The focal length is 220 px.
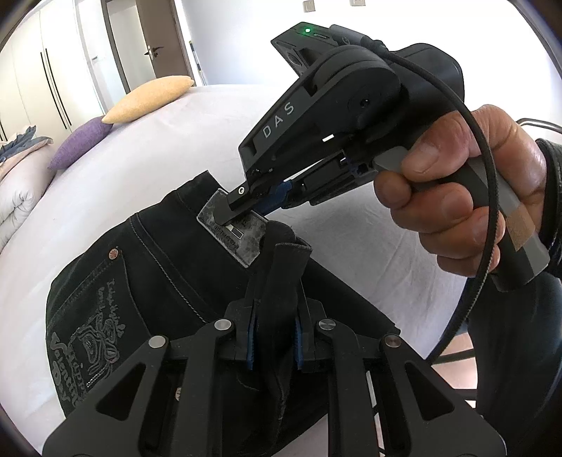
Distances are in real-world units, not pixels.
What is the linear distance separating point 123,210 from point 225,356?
0.324 metres

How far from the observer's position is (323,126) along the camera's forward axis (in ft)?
0.280

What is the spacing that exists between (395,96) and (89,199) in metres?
0.551

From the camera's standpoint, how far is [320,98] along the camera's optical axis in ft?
0.224

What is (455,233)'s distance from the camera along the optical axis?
0.231 feet

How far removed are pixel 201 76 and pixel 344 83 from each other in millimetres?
3082

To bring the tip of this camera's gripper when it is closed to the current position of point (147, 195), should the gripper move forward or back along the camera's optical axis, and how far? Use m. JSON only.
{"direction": "forward", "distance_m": 0.160}

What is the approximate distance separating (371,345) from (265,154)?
0.092m

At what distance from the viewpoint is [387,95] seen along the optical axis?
0.230 ft

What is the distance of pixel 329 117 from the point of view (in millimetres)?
80

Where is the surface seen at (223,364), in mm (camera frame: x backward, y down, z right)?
(-62, 46, -17)

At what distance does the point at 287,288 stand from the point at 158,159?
408mm

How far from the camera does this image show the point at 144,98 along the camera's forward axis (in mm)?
701

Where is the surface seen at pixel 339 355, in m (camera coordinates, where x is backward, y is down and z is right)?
(-0.058, 0.041, 0.021)

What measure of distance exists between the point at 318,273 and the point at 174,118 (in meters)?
0.658

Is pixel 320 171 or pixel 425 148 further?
pixel 320 171

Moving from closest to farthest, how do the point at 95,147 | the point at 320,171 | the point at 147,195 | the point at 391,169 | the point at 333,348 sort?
the point at 333,348, the point at 391,169, the point at 320,171, the point at 147,195, the point at 95,147

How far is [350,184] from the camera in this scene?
13.7 cm

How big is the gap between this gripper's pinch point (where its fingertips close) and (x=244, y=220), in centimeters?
5.2

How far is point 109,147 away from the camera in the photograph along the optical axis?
588 mm

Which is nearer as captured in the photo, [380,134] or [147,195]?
[380,134]

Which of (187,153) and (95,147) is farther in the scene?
(95,147)

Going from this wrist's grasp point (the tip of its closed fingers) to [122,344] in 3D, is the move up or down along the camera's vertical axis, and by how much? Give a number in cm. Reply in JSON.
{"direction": "down", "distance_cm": 6.1}

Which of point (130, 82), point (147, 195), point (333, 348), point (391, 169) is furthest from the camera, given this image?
point (130, 82)

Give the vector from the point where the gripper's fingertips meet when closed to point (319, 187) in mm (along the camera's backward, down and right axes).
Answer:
(-16, -62, 32)

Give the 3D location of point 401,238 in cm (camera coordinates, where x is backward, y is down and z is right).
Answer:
(-15.1, 0.9, 10.1)

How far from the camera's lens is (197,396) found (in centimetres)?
4.2
